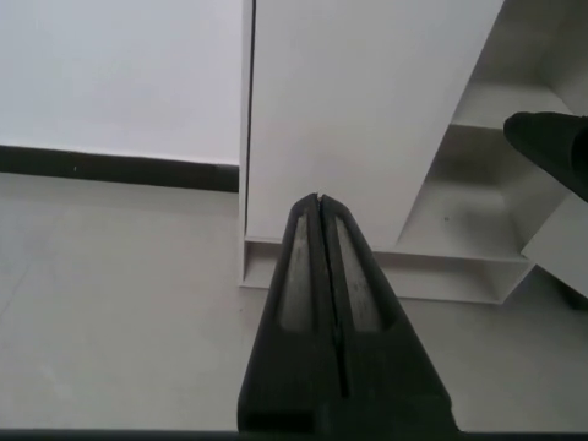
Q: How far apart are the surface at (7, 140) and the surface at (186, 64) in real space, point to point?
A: Approximately 40.6 centimetres.
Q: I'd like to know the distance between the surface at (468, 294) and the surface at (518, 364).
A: approx 14.6 centimetres
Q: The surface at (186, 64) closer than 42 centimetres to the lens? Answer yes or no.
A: no
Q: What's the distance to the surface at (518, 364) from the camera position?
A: Looks like 68.7 centimetres.
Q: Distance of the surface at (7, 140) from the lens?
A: I'd estimate 77.0 centimetres.
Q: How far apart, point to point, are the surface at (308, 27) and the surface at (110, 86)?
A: I'd say 46.2 centimetres.
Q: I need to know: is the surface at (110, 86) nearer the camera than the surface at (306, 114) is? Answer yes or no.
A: no
